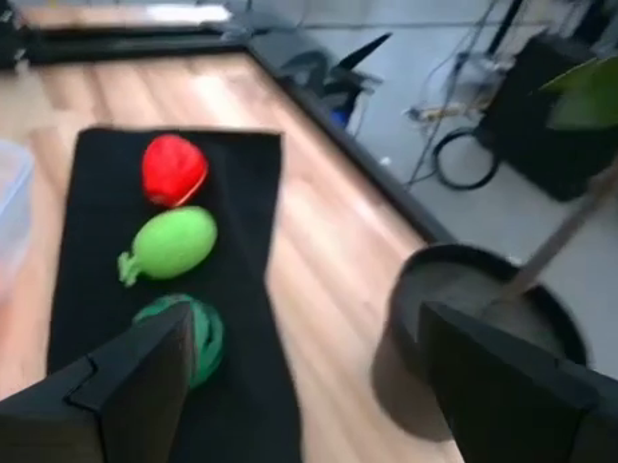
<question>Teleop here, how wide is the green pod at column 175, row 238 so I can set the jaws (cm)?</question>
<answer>~4.9 cm</answer>
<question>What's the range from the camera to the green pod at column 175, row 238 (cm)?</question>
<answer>~33.4 cm</answer>
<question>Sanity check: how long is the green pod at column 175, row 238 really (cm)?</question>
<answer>~7.9 cm</answer>
